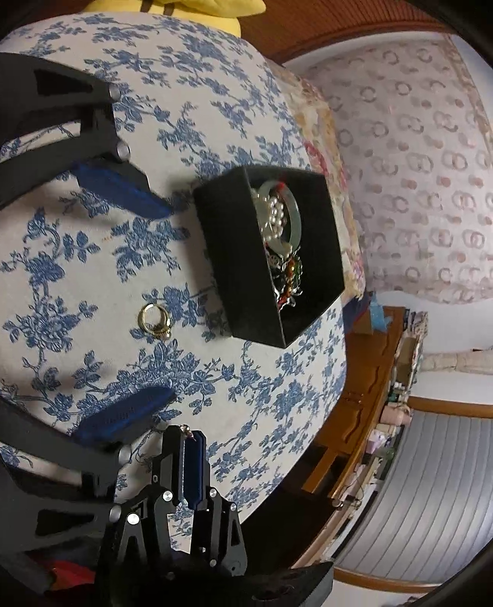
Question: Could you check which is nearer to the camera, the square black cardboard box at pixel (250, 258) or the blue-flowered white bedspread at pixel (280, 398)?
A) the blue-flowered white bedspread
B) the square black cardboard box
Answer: B) the square black cardboard box

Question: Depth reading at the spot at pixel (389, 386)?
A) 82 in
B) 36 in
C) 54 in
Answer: C) 54 in

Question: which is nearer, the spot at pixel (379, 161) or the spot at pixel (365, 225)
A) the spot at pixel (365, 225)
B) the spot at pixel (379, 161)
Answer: B) the spot at pixel (379, 161)

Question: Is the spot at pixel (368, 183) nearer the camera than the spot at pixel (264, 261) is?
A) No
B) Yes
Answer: A) No

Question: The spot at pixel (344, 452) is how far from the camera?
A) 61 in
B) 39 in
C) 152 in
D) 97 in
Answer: B) 39 in

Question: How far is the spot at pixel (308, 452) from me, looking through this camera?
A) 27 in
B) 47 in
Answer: B) 47 in

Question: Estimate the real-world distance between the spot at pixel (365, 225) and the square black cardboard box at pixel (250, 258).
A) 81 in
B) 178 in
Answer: A) 81 in

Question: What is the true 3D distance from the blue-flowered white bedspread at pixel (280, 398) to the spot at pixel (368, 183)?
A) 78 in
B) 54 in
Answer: A) 78 in

